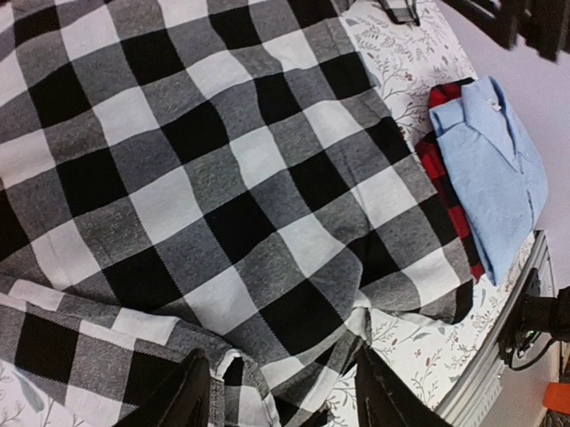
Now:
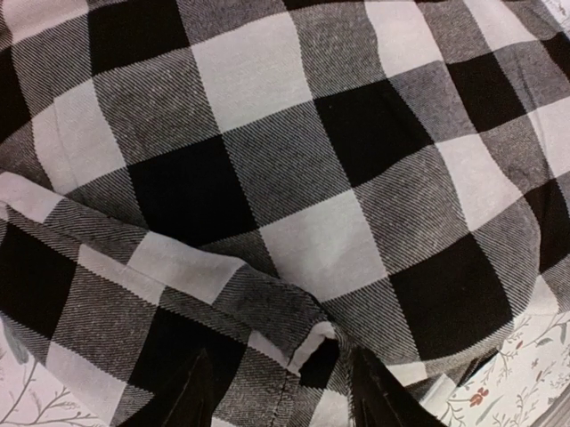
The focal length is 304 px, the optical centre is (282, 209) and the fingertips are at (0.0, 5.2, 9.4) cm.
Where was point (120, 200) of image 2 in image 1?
[101, 291]
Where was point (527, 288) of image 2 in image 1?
[349, 303]
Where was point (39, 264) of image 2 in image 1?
[53, 337]
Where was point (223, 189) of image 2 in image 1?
[160, 276]
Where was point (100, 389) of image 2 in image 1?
[105, 410]
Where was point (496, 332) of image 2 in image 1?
[334, 331]
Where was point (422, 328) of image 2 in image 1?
[285, 336]
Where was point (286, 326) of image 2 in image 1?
[209, 353]
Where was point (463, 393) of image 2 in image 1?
[353, 381]
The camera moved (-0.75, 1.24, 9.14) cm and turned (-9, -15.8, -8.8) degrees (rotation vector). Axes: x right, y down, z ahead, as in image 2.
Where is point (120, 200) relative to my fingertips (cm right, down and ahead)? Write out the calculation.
In image 1: (101, 291)
Lens distortion: too large to triangulate
Depth ≈ 10.6 cm
Right of the camera ≈ -6.2 cm
Down from the camera ≈ -0.3 cm
Offset = (right, down, depth) − fingertips = (-6.2, -0.3, 10.6) − (0.0, 5.2, 9.4) = (-6.2, -5.5, 1.2) cm
Between the fingers? no
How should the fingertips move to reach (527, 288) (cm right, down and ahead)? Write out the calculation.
In image 1: (349, 303)
Lens distortion: too large to triangulate
Depth ≈ 8.9 cm
Right of the camera ≈ 9.5 cm
Down from the camera ≈ 3.1 cm
Offset = (right, down, depth) − fingertips = (9.5, 3.1, 8.9) − (0.0, 5.2, 9.4) = (9.5, -2.1, -0.5) cm
Between the fingers? no
